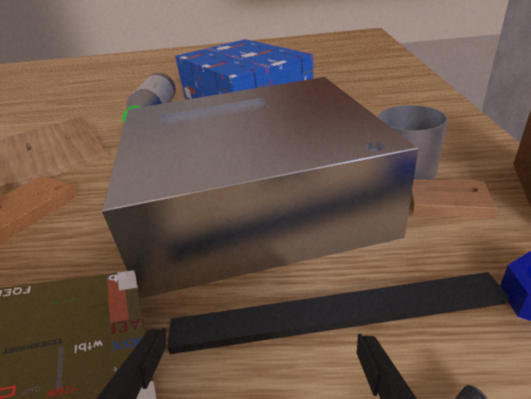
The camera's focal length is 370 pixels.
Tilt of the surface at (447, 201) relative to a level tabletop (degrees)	1 deg
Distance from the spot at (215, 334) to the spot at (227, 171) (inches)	3.9in
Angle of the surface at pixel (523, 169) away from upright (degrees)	0 deg
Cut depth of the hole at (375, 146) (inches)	0.2in
